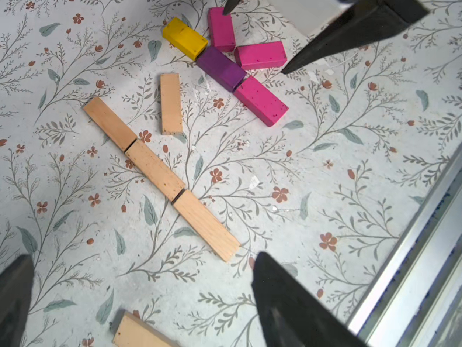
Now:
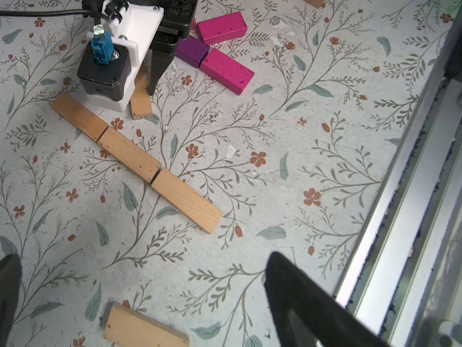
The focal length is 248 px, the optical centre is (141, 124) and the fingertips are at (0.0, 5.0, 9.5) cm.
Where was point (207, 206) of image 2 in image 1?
[225, 235]
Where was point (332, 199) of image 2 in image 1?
[347, 247]
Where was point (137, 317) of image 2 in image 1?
[146, 328]
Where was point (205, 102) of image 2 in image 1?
[234, 128]
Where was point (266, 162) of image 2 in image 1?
[288, 199]
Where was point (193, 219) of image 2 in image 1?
[210, 244]
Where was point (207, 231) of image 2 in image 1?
[222, 258]
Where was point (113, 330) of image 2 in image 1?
[122, 338]
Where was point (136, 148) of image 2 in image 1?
[162, 164]
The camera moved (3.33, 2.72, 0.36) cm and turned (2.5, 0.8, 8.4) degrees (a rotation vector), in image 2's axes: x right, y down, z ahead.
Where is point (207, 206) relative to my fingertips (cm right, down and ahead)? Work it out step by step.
Match in image 1: (225, 235)
Lens distortion: small
Corrected for the turn = (225, 235) rotated by (-2.5, -0.8, -8.4) degrees = (239, 234)
Parallax in x = 239 - 207 = 32 px
Pixels from centre = 239 - 141 = 98 px
Depth = (focal length * move right - pixels from centre * move ahead) / parallax = (248 * 3.33 - 98 * 0.36) / 32 = (825.84 - 35.28) / 32 = 790.56 / 32 = 24.7 cm
Right of the camera: about 6.6 cm
Down from the camera: about 7.7 cm
Offset = (right, down, depth) - fingertips = (6.6, 7.7, 24.7) - (0.0, 5.0, 9.5) = (6.6, 2.7, 15.2) cm
If I closed now, would that point be between the fingertips? no
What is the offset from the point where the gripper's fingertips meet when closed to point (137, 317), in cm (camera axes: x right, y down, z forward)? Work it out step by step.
Match in image 1: (146, 328)
Lens distortion: small
Corrected for the turn = (146, 328) rotated by (-2.5, -0.8, -8.4) degrees = (174, 344)
Parallax in x = 174 - 137 = 37 px
Pixels from centre = 174 - 141 = 33 px
Depth = (focal length * move right - pixels from centre * move ahead) / parallax = (248 * 3.33 - 33 * 0.36) / 37 = (825.84 - 11.88) / 37 = 813.96 / 37 = 22.0 cm
Right of the camera: about -0.3 cm
Down from the camera: about 16.0 cm
Offset = (right, down, depth) - fingertips = (-0.3, 16.0, 22.0) - (0.0, 5.0, 9.5) = (-0.3, 11.0, 12.5) cm
If I closed now, would that point be between the fingertips? no
